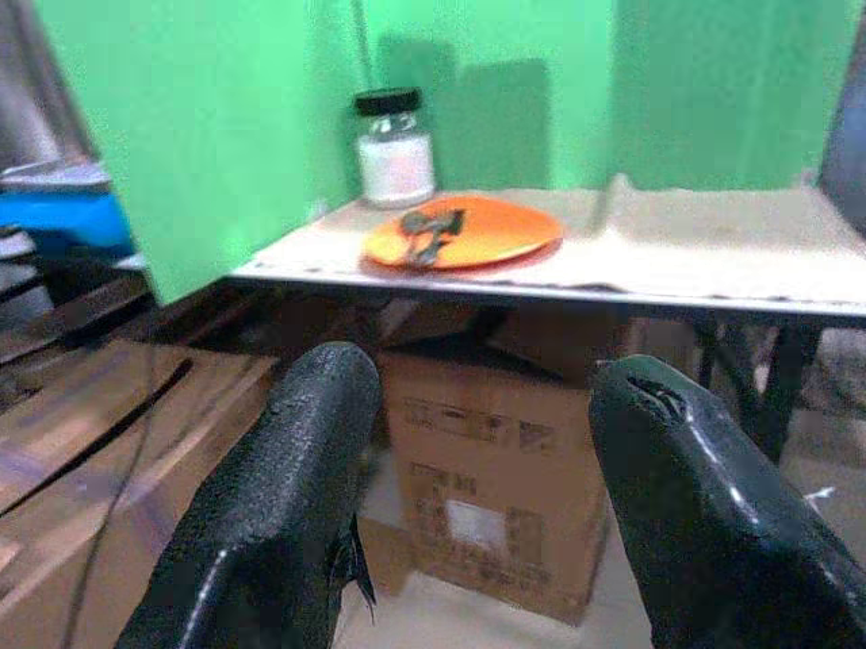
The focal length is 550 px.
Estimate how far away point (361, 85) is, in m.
0.80
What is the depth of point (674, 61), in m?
0.66
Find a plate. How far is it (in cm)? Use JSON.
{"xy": [464, 233], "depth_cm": 64.2}
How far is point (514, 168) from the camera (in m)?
0.79
